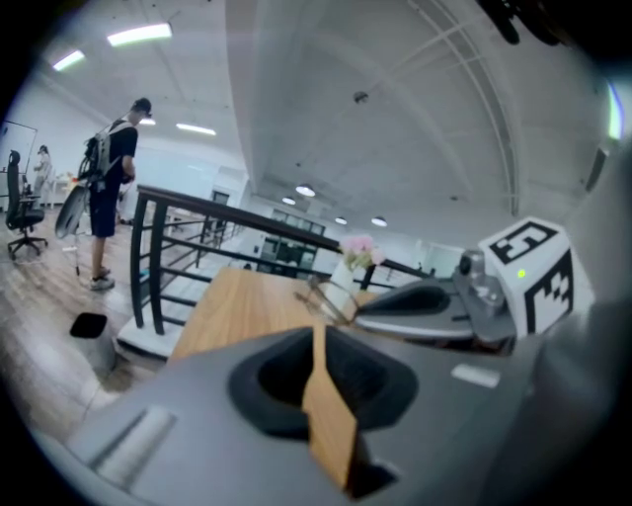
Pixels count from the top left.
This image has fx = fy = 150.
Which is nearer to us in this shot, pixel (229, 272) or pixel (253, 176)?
Pixel (229, 272)
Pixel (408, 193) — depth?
4.2 meters
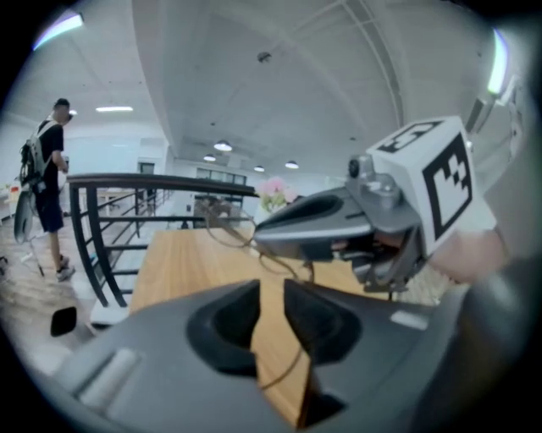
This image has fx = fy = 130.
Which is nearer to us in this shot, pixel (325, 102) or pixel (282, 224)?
Pixel (282, 224)
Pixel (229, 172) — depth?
6.2 meters
